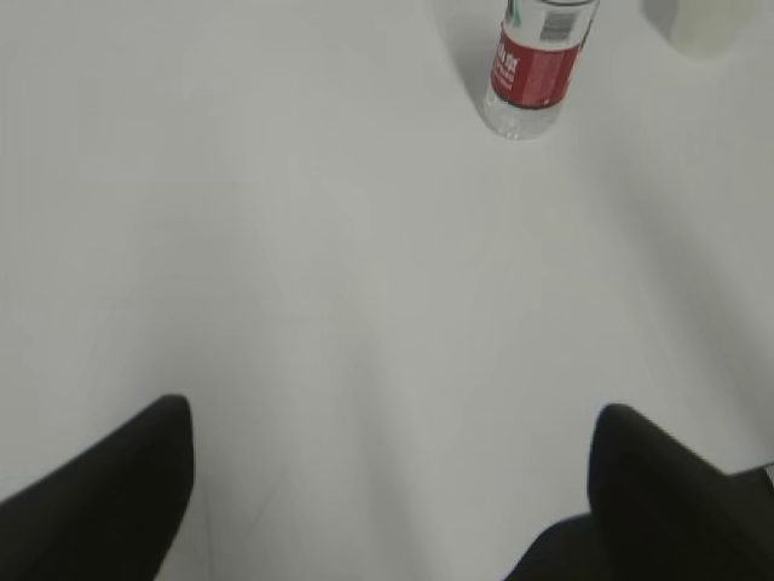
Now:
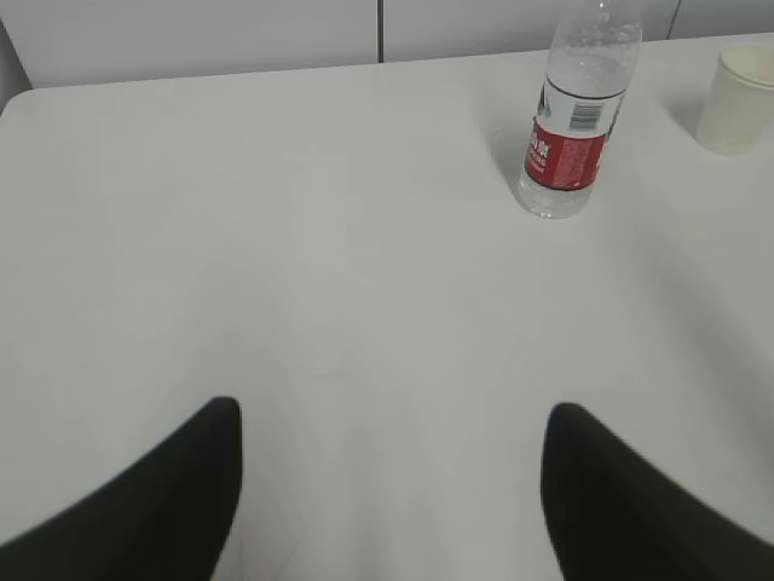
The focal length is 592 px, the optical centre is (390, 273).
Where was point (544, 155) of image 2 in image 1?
[512, 70]
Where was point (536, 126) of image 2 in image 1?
[503, 36]
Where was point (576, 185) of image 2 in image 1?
[546, 103]
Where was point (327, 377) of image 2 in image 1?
[286, 325]
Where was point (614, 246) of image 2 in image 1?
[585, 167]
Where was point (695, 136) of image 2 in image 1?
[671, 39]
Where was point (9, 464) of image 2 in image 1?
out of view
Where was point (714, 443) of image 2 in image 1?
[683, 374]
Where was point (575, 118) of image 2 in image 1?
[546, 27]
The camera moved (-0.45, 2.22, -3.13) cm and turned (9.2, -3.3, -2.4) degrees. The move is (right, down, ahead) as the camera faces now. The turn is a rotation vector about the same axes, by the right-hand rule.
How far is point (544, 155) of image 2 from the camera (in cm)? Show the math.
Match in image 1: (512, 70)
Lens distortion: small
With the camera's turn undone = (512, 70) rotated by (-9.2, 3.3, 2.4) degrees = (549, 175)
Parallax in y = 175 - 155 = 20 px
Pixels from centre = 175 - 273 = -98 px
Depth = (focal length · move down - pixels from centre · move ahead) / parallax = (592 · 2.22 - (-98) · (-3.13)) / 20 = (1314.24 - 306.74) / 20 = 1007.5 / 20 = 50.4 cm
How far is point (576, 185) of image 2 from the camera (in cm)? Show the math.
Match in image 1: (546, 103)
Lens distortion: small
With the camera's turn undone = (546, 103) rotated by (-9.2, 3.3, 2.4) degrees = (583, 207)
Parallax in y = 207 - 185 = 22 px
Pixels from centre = 207 - 273 = -66 px
Depth = (focal length · move down - pixels from centre · move ahead) / parallax = (592 · 2.22 - (-66) · (-3.13)) / 22 = (1314.24 - 206.58) / 22 = 1107.66 / 22 = 50.3 cm
